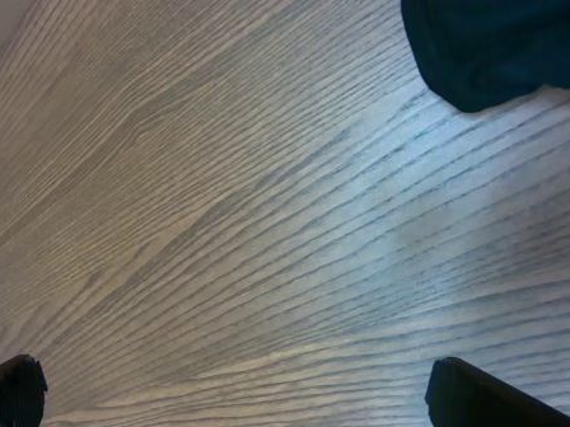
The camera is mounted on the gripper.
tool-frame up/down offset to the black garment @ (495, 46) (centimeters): up: 7
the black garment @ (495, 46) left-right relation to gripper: right
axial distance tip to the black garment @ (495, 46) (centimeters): 14
